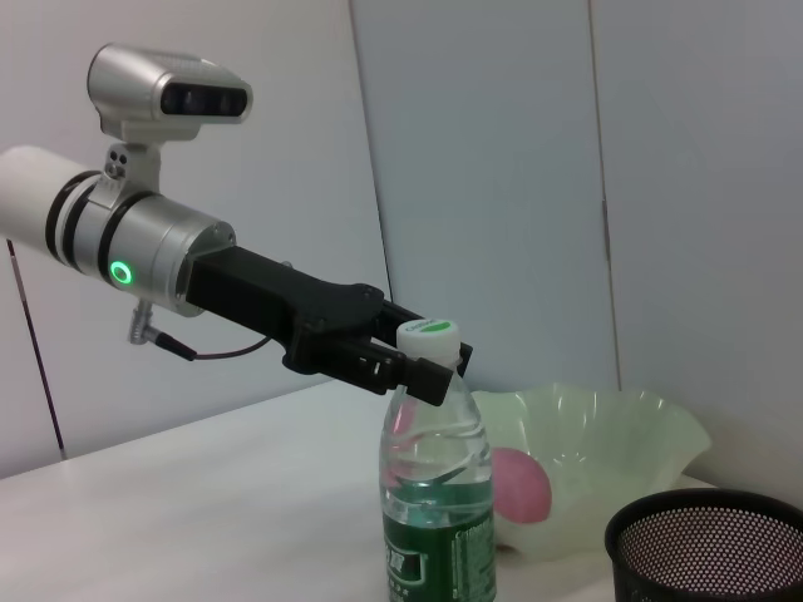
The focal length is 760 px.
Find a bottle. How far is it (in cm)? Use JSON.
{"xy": [437, 502], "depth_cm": 38.4}
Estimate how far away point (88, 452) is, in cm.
80.7
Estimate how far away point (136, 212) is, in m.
0.394
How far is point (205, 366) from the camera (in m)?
0.852
